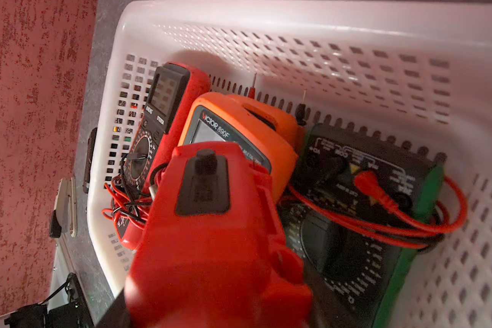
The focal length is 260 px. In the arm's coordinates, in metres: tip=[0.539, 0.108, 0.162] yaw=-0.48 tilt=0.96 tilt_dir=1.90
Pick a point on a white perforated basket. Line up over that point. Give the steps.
White perforated basket: at (468, 80)
Going straight down, the gripper lands at: (339, 231)
Offset right in the picture ~ 0.069 m
Offset up in the picture ~ 0.070 m
Picture right, in the arm's axes = (cos(yaw), sin(yaw)) = (cos(-0.48), sin(-0.48)) = (0.887, -0.462)
Picture up, in the arm's axes = (-sin(yaw), cos(yaw)) = (0.462, 0.887)
Move = offset right * picture right + offset up * picture up = 0.069 * (0.887, -0.462) + 0.070 * (0.462, 0.887) = (0.094, 0.030) m
Goal = tip + move = (0.539, 0.108) + (0.094, 0.030) = (0.633, 0.138) m
Distance to move = sqrt(0.094**2 + 0.030**2) = 0.099 m
Lined up before the move (within 0.02 m)? 0.099 >= 0.02, so no
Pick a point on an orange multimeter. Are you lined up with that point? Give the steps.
Orange multimeter: at (224, 117)
Going straight down, the gripper lands at: (339, 231)
Offset right in the picture ~ -0.050 m
Offset up in the picture ~ 0.069 m
Picture right, in the arm's axes = (cos(yaw), sin(yaw)) = (cos(-0.48), sin(-0.48)) = (0.887, -0.462)
Picture up, in the arm's axes = (-sin(yaw), cos(yaw)) = (0.462, 0.887)
Move = offset right * picture right + offset up * picture up = -0.050 * (0.887, -0.462) + 0.069 * (0.462, 0.887) = (-0.012, 0.084) m
Goal = tip + move = (0.539, 0.108) + (-0.012, 0.084) = (0.527, 0.192) m
Distance to move = sqrt((-0.012)**2 + 0.084**2) = 0.085 m
Lined up (within 0.02 m)? 0.085 >= 0.02, so no
